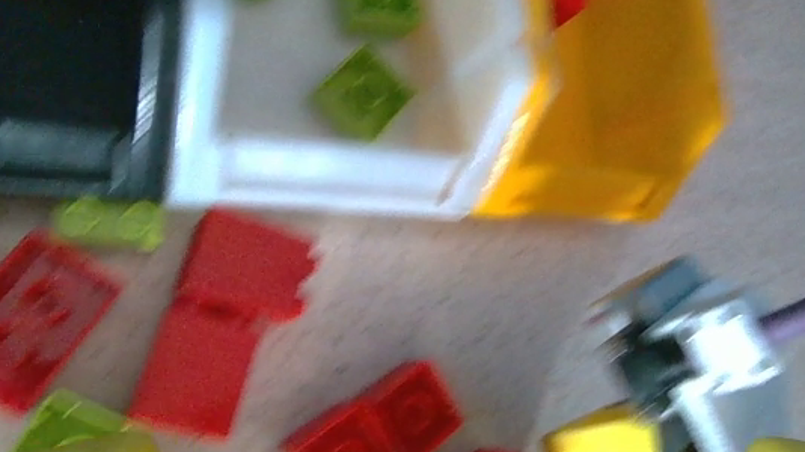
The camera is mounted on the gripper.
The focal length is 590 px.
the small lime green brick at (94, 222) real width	1.4 cm
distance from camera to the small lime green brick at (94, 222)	18.9 cm
